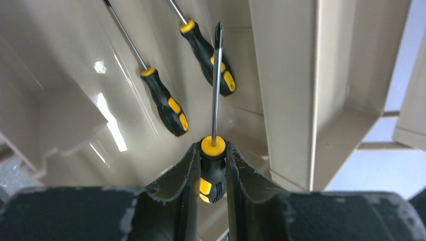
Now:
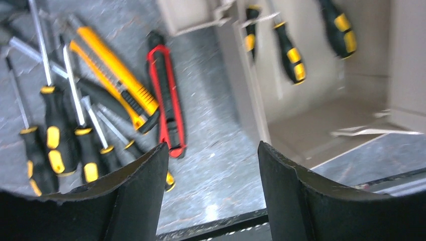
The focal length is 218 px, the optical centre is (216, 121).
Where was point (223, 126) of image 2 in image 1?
hidden
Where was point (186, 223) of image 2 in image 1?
out of view
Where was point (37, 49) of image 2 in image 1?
out of view
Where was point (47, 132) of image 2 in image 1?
out of view
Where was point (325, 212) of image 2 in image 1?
on the gripper
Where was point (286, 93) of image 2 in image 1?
[172, 143]
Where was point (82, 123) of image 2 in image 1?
out of view
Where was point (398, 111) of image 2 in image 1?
[275, 174]
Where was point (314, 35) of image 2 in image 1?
[191, 76]
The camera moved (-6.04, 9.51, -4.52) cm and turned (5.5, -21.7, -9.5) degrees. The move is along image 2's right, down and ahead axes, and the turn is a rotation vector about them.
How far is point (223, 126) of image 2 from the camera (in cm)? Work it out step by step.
In image 1: hidden, so can't triangulate
Depth ≈ 31.5 cm
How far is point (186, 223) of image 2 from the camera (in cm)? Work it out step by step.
In image 1: out of view, so can't triangulate
Depth ≈ 35.0 cm
